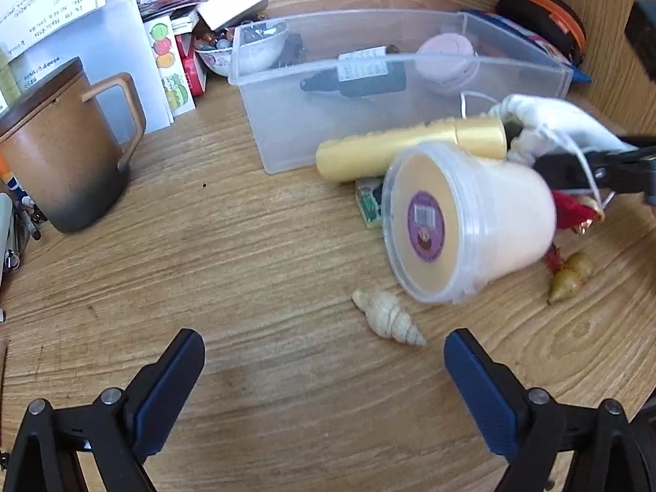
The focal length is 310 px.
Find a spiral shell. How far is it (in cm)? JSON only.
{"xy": [388, 316], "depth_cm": 12.9}
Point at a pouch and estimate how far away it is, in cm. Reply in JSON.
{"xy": [552, 117], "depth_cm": 10.3}
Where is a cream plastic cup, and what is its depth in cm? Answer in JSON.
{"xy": [467, 219], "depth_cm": 9.3}
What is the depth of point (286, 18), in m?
0.229
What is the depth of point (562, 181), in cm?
11.8
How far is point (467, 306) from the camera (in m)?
0.137
